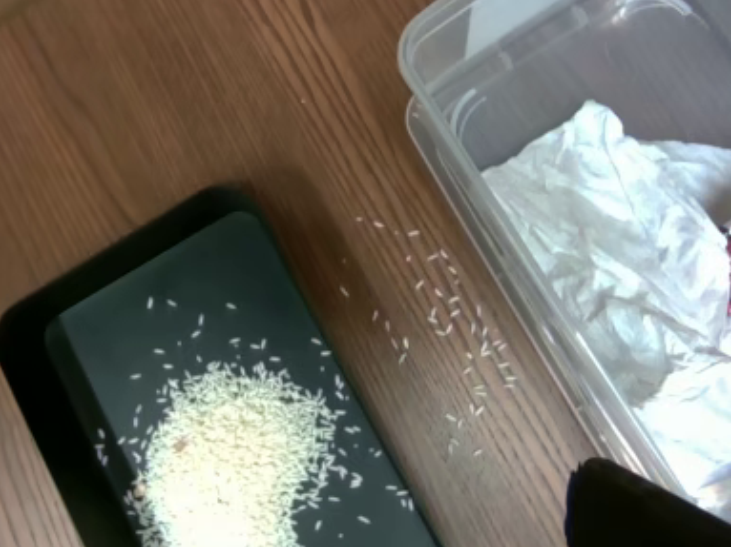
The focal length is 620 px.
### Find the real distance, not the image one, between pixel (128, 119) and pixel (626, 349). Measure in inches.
Straight line: 12.6 inches.

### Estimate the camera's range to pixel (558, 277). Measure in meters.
Its depth is about 0.312 meters.

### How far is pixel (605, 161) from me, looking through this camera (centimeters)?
34.2 centimeters, roughly.

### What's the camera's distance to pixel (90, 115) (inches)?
Approximately 15.6 inches.

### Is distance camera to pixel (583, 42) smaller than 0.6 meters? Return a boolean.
True

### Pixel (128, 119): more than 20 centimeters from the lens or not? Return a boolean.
True

